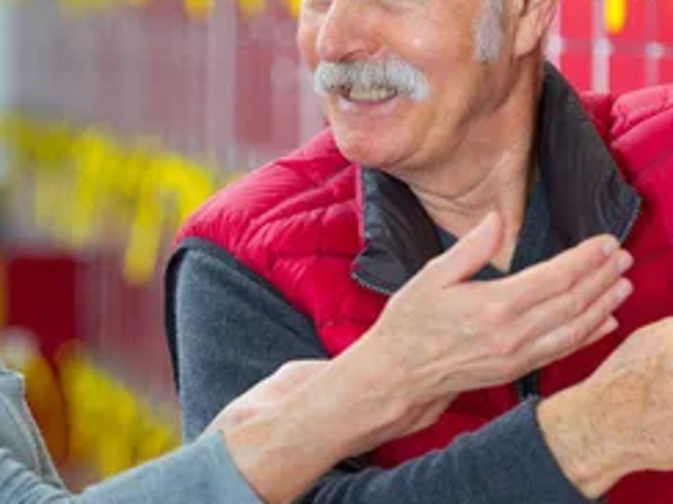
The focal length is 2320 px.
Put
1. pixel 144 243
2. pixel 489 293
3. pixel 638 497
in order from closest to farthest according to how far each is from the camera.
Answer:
pixel 489 293
pixel 638 497
pixel 144 243

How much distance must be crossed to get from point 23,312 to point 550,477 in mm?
6093

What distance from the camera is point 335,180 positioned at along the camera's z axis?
214 centimetres

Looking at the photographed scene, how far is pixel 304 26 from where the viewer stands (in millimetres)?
2137

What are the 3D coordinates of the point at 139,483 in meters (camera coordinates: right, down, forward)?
(-0.15, 0.18, 1.80)

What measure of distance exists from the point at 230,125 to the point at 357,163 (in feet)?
12.2

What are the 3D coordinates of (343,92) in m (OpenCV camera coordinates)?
(0.01, -0.15, 2.10)

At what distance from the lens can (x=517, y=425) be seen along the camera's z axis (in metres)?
1.82

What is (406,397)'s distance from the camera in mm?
1777

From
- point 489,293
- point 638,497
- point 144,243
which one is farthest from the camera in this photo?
point 144,243

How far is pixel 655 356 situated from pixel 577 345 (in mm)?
60

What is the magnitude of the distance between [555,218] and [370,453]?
0.28m

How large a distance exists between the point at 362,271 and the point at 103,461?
16.2ft

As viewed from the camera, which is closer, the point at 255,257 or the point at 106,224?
the point at 255,257

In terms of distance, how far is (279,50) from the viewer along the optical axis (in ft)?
17.2

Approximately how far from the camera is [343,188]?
2132 mm

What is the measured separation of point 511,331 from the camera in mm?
1754

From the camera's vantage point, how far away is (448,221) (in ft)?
7.20

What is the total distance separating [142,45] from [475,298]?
513 centimetres

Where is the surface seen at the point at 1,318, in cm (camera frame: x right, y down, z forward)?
(-113, 22, 784)

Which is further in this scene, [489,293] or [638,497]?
[638,497]

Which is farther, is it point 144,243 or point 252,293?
point 144,243

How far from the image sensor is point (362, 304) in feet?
6.71
